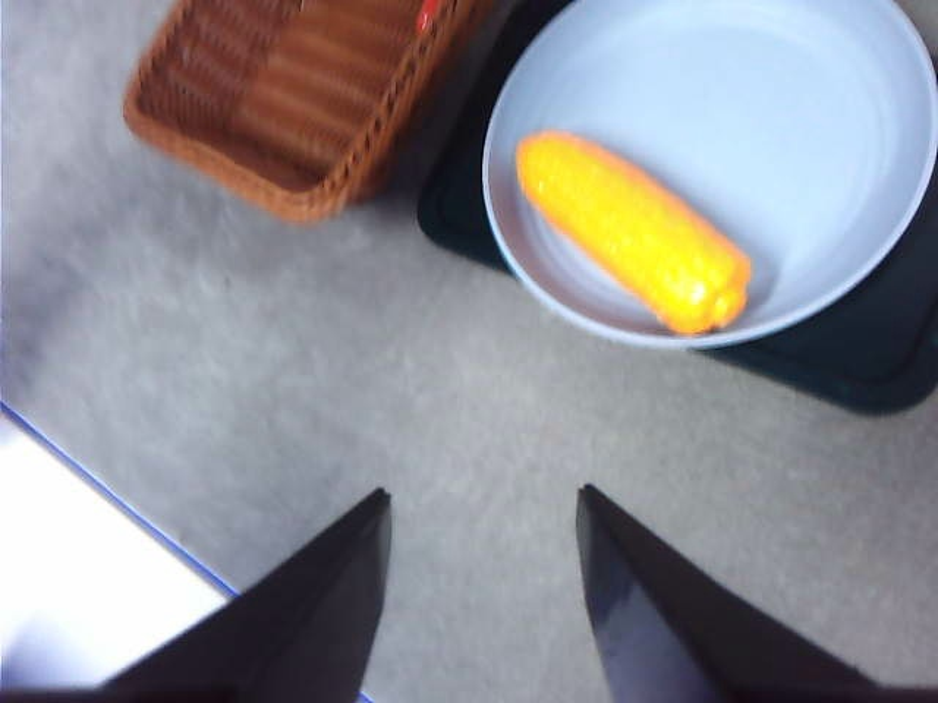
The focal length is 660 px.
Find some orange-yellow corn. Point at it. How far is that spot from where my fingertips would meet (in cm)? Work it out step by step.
Where the fingertips would meet: pixel (486, 508), depth ≈ 12.3 cm
Orange-yellow corn: pixel (633, 233), depth ≈ 28.7 cm
Forward = object depth - fingertip depth = 28.7 - 12.3 = 16.4 cm
Right of the fingertips ≈ 6.5 cm
Down from the fingertips ≈ -8.0 cm
Distance = √(forward² + right² + down²) = √(16.4² + 6.5² + (-8.0)²) = 19.4 cm
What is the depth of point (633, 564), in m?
0.089
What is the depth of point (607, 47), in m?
0.350
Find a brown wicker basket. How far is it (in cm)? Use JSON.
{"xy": [280, 103], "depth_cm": 43.2}
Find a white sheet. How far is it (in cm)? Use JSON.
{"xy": [74, 588], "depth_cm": 40.6}
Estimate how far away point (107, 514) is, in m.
0.410
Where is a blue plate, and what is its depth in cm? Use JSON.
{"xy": [792, 103], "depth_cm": 31.5}
